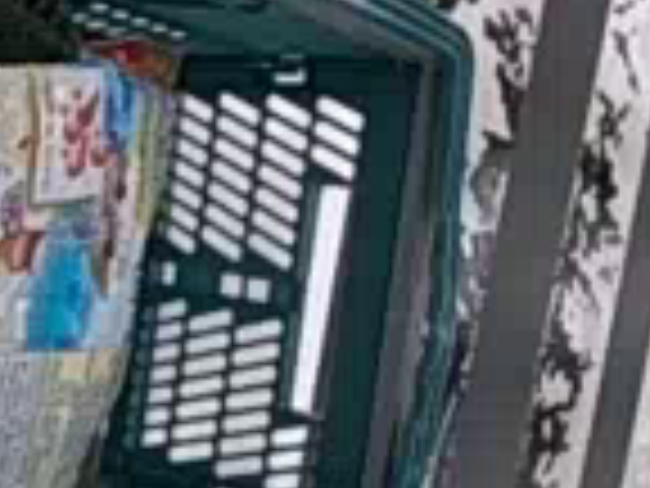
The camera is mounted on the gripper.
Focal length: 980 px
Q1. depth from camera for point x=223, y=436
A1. It's about 0.37 m away.

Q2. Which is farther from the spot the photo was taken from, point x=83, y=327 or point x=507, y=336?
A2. point x=507, y=336

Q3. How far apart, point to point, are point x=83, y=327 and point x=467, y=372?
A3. approx 1.87 m

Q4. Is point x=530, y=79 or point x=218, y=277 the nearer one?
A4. Point x=218, y=277 is closest.

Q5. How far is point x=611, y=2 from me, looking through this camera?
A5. Estimated at 2.44 m.

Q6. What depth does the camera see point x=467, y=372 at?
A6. The camera is 2.12 m from point x=467, y=372.

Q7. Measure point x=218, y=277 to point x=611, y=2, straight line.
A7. Close to 2.28 m.

